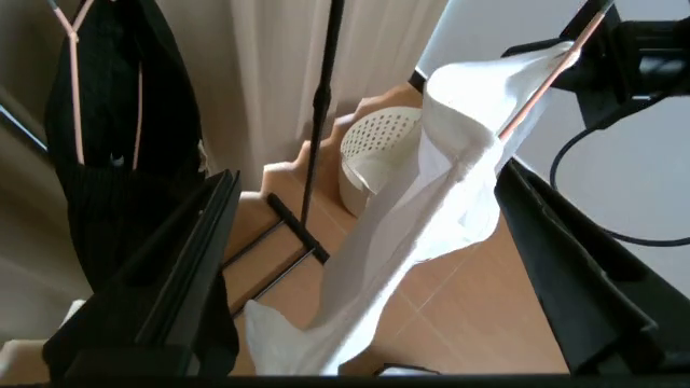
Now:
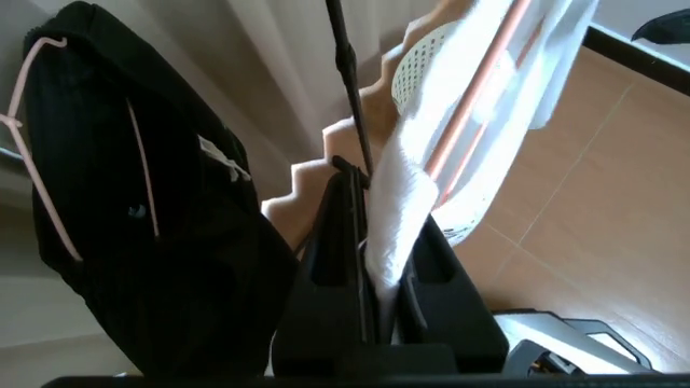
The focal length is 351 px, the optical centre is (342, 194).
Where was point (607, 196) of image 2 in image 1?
[493, 282]
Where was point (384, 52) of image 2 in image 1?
[338, 116]
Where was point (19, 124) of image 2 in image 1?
[77, 39]
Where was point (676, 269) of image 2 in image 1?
[535, 353]
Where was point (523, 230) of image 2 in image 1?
[424, 297]
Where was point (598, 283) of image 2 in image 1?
[478, 356]
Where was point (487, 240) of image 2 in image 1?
[393, 302]
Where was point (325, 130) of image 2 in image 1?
[266, 166]
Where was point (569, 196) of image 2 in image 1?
[465, 276]
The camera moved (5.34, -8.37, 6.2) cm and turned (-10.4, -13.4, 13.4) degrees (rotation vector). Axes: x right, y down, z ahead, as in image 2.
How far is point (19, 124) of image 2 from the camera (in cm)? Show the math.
In image 1: (77, 39)
Lens distortion: small
With the camera's turn undone = (77, 39) rotated by (10.4, 13.4, -13.4) degrees = (141, 41)
Shift in x = 141 − 19 = 122 px
Pixels from centre = 141 − 342 = -201 px
Depth = (focal length × move right − pixels from centre × move ahead) / shift = (351 × 5.34 − (-201) × 6.2) / 122 = (1874.34 − (-1246.2)) / 122 = 3120.54 / 122 = 25.6 cm
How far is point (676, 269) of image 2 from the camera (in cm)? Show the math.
In image 1: (535, 353)
Lens distortion: small
With the camera's turn undone = (535, 353) rotated by (10.4, 13.4, -13.4) degrees = (674, 240)
Shift in y = 240 − 269 = -29 px
Pixels from centre = 240 − 194 = 46 px
Depth = (focal length × move down − pixels from centre × move ahead) / shift = (351 × (-8.37) − 46 × 6.2) / (-29) = (-2937.87 − 285.2) / (-29) = -3223.07 / (-29) = 111.1 cm
